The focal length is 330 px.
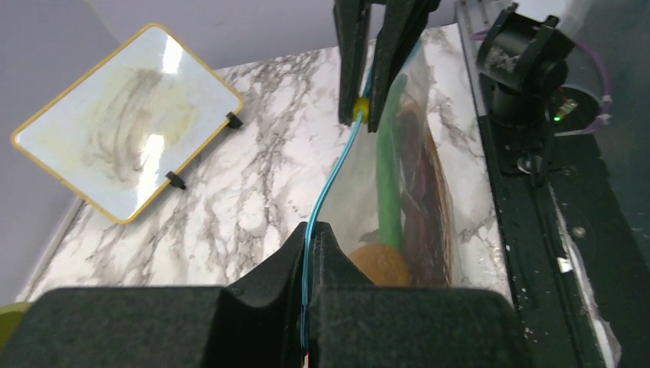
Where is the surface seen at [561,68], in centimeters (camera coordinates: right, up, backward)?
(25.4, 13.0, -35.7)

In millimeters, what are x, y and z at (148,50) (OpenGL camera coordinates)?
(-308, 235, -563)

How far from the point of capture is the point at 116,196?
1.732 feet

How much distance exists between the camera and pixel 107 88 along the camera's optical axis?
539 millimetres

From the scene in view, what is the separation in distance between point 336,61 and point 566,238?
19.17 inches

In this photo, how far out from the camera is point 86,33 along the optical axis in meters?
0.709

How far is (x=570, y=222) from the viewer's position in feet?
1.198

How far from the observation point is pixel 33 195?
1.928 feet

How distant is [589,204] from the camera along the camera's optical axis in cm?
37.1

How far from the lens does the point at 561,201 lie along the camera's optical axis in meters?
0.381

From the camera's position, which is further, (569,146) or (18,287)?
(18,287)

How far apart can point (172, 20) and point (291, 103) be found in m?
0.363

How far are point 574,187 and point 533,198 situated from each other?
0.046 m

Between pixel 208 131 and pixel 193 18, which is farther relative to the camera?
pixel 193 18

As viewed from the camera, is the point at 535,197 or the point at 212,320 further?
the point at 535,197

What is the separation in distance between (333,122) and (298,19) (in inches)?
11.38

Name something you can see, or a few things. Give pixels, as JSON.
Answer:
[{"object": "light blue zipper", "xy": [328, 186]}]

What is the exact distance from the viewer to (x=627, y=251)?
336 mm
